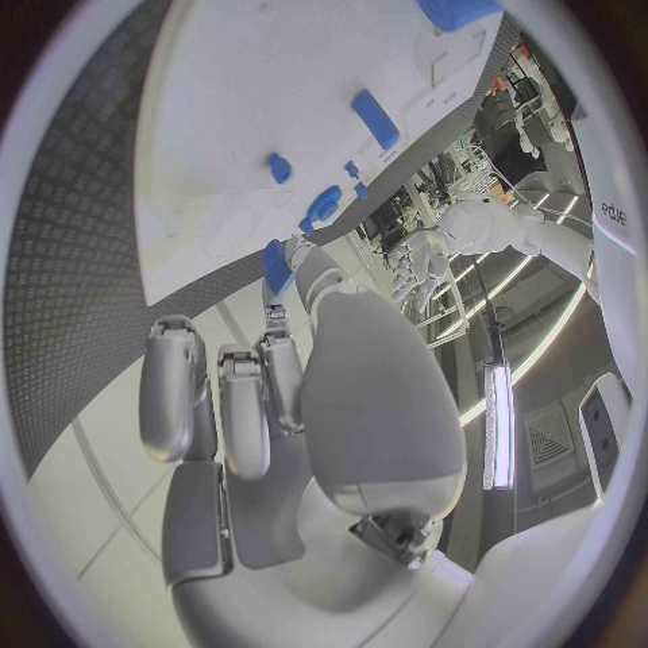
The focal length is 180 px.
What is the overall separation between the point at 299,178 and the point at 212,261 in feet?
0.39

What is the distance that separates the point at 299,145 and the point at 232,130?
0.06 meters

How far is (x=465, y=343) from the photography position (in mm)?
2406

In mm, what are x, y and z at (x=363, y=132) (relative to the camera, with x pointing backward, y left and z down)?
(-152, -49, -163)

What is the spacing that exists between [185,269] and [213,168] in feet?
0.34

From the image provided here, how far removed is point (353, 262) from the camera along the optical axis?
1445mm

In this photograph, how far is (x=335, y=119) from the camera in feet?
0.36

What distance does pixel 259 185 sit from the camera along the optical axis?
0.437 ft

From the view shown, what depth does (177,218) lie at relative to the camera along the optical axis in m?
0.09

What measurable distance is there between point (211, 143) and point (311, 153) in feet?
0.32

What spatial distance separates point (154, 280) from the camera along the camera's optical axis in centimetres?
12.2

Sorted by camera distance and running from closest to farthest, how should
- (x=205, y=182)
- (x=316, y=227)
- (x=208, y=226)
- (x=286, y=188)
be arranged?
1. (x=205, y=182)
2. (x=208, y=226)
3. (x=286, y=188)
4. (x=316, y=227)

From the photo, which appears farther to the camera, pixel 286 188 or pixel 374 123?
pixel 286 188

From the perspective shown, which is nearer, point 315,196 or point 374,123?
point 374,123

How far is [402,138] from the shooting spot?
209 millimetres

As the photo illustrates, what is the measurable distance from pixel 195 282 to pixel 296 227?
0.17 metres

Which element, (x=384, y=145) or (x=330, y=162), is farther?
(x=330, y=162)

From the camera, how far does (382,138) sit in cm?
9.6

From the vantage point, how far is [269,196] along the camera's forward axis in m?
0.16

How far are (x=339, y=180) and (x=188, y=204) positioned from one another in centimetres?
21.0

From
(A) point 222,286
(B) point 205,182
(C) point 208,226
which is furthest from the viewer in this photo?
(A) point 222,286

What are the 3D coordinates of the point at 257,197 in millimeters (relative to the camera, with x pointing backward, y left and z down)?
(-146, 55, -91)

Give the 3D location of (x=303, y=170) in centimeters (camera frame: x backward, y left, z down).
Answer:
(-15.5, 1.5, -12.0)
